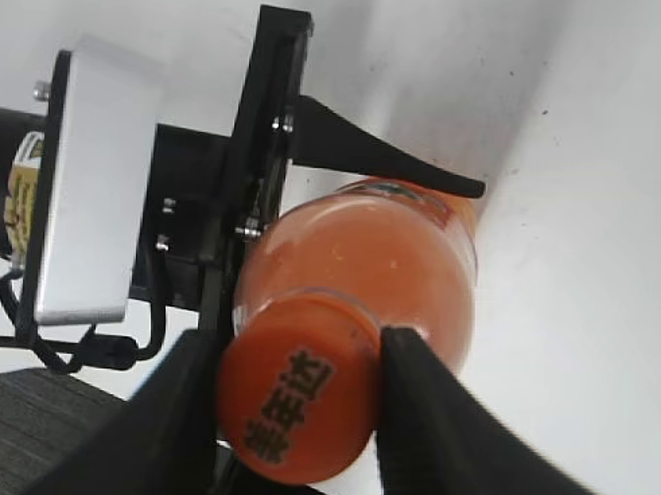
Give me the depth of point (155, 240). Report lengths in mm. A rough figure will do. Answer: 208
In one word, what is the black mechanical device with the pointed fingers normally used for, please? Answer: Gripping
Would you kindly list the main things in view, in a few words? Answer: Orange bottle with cap, black robot gripper, pale surface
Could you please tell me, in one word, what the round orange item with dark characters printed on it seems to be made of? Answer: Plastic
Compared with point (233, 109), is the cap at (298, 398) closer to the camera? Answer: Yes.
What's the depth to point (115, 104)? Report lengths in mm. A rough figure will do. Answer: 153
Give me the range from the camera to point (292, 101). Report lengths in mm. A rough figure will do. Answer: 228
